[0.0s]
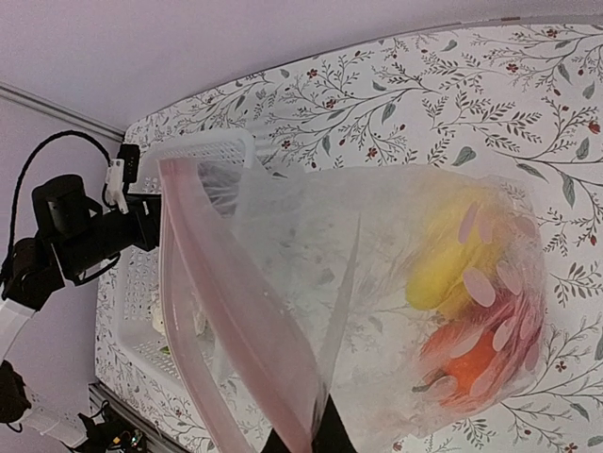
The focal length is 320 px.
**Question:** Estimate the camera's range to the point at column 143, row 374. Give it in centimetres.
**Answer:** around 56.2 cm

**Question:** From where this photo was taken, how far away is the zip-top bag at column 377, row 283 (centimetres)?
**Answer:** around 35.5 cm

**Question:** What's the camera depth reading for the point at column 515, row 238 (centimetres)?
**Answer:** around 28.2 cm

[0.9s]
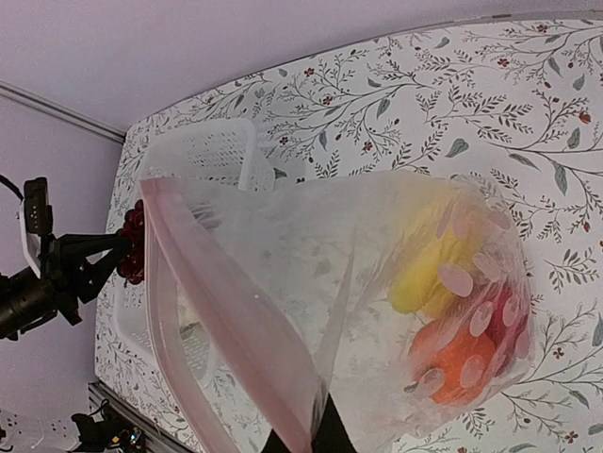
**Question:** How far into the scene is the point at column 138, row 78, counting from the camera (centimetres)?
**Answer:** around 58.0 cm

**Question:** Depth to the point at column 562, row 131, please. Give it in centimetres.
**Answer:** around 27.5 cm

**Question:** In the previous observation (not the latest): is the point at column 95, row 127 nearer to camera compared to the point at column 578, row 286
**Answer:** no

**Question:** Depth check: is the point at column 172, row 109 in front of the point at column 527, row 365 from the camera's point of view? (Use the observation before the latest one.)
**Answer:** no

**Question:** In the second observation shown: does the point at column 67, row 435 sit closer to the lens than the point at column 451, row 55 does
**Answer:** no

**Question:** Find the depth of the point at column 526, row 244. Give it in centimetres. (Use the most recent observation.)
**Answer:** around 28.4 cm

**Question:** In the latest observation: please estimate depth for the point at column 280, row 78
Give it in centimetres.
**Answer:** around 51.4 cm

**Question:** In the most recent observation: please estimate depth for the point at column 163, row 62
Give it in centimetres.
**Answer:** around 53.2 cm

